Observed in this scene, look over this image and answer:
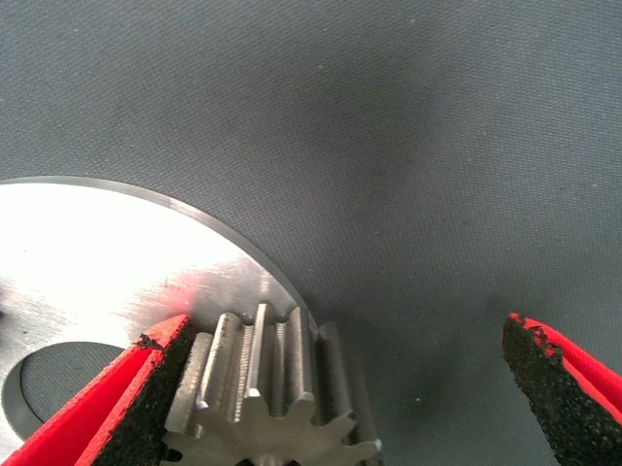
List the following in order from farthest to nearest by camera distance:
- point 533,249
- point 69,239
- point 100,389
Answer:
point 533,249 > point 69,239 > point 100,389

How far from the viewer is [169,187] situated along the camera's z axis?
93mm

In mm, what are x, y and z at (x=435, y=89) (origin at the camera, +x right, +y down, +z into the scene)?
(30, -34, 92)

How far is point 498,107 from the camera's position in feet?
0.312

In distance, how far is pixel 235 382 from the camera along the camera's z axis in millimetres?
77

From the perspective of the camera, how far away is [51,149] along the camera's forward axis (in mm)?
87

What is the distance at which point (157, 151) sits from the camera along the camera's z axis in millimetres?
90

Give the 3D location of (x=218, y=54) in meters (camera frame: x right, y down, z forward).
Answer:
(-0.023, -0.039, 0.085)

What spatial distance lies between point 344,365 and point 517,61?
3.37 inches

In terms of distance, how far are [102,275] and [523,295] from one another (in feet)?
0.400

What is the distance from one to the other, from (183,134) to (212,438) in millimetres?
67

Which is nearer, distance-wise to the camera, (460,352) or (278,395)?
(278,395)

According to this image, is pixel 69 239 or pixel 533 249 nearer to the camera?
pixel 69 239

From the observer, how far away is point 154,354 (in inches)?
3.09

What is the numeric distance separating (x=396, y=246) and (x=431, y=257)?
0.47 inches

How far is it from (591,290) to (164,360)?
128 millimetres

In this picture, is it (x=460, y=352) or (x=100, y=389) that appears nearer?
(x=100, y=389)

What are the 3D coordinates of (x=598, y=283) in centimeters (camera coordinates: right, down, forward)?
(9.0, 1.8, 11.8)

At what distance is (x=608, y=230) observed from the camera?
112mm

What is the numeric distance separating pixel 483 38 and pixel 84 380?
0.481ft

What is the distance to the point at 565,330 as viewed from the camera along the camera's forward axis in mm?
123

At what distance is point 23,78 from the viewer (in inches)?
3.23

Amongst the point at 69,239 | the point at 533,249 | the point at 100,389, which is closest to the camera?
the point at 100,389
